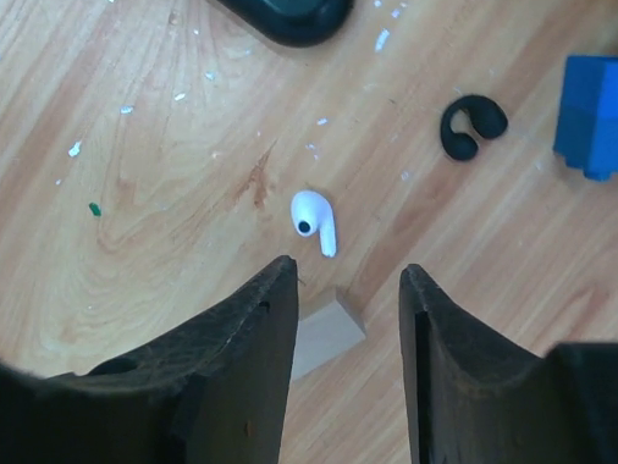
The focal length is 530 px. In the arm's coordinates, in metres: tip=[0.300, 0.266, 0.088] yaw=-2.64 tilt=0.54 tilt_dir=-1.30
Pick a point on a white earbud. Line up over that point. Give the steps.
White earbud: at (309, 208)
Spot straight below the gripper: (331, 194)
Error right in the picture ≈ -0.009 m
Error up in the picture ≈ -0.004 m
Picture right, in the arm's axes = (cos(yaw), sin(yaw)) = (cos(-2.64), sin(-2.64)) = (-0.877, -0.481)
Picture up, in the arm's axes = (-sin(yaw), cos(yaw)) = (0.481, -0.877)
Move = error right × picture right + error up × picture up = -0.009 × (-0.877, -0.481) + (-0.004) × (0.481, -0.877) = (0.006, 0.008) m
Target = tip + move = (0.300, 0.266) + (0.006, 0.008) = (0.306, 0.274) m
Length of the move = √(0.006² + 0.008²) = 0.010 m
Lined up before the move (within 0.02 m)? 0.010 < 0.02, so yes
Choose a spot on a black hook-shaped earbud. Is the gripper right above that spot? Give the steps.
Black hook-shaped earbud: at (489, 121)
Spot straight below the gripper: (331, 194)
Error right in the picture ≈ 0.060 m
Error up in the picture ≈ 0.031 m
Picture right, in the arm's axes = (cos(yaw), sin(yaw)) = (cos(-2.64), sin(-2.64)) = (-0.877, -0.481)
Picture up, in the arm's axes = (-sin(yaw), cos(yaw)) = (0.481, -0.877)
Move = error right × picture right + error up × picture up = 0.060 × (-0.877, -0.481) + 0.031 × (0.481, -0.877) = (-0.038, -0.056) m
Target = tip + move = (0.300, 0.266) + (-0.038, -0.056) = (0.262, 0.210) m
Length of the move = √((-0.038)² + (-0.056)²) = 0.068 m
Lined up (within 0.02 m)? 0.068 ≥ 0.02, so no
